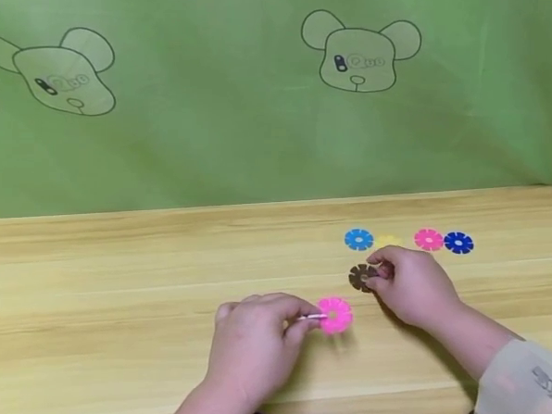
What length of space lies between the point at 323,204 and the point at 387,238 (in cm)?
11.2

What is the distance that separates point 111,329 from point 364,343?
30.9cm

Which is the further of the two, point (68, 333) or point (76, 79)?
point (68, 333)

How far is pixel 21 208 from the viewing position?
2.194 ft

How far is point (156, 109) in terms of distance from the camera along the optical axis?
53.8cm

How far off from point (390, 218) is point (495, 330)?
26.5 cm

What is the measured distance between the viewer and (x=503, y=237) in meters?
0.63

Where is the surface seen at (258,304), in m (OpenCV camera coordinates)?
(-0.015, 0.101, 0.427)

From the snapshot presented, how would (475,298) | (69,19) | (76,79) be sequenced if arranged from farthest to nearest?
(475,298), (76,79), (69,19)

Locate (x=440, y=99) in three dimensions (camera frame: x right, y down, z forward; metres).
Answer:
(0.195, -0.142, 0.510)

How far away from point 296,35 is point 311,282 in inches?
13.19

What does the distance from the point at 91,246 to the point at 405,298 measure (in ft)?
1.41

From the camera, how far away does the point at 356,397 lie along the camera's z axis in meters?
0.50

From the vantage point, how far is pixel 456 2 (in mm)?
419

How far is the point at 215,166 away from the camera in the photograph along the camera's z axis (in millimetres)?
642

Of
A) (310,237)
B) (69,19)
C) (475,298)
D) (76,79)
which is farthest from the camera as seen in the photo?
(310,237)

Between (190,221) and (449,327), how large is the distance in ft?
1.29

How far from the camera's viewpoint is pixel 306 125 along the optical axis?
0.57m

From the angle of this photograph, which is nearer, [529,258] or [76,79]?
[76,79]

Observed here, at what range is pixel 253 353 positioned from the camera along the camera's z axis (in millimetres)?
400

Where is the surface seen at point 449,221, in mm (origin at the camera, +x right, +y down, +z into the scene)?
(266, 24, 663)

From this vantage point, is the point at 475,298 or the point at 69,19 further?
the point at 475,298

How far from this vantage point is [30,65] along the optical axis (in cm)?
46.7
